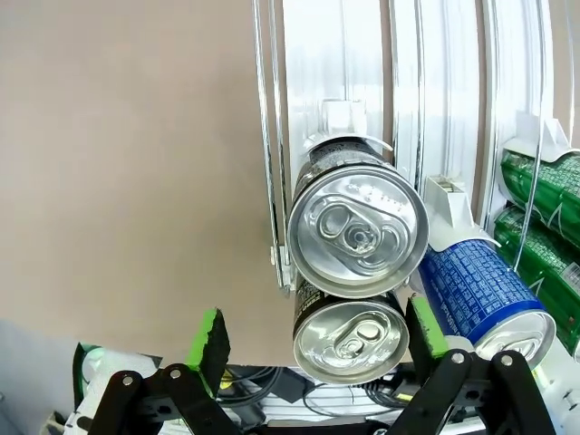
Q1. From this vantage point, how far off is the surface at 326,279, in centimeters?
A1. Roughly 12.1 cm.

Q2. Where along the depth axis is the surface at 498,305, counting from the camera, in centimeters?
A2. Roughly 11.7 cm.

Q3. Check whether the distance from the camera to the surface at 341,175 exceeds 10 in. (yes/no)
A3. No.

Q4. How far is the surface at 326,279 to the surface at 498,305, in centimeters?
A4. Roughly 7.7 cm.

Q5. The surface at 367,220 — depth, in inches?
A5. Roughly 4.4 in.

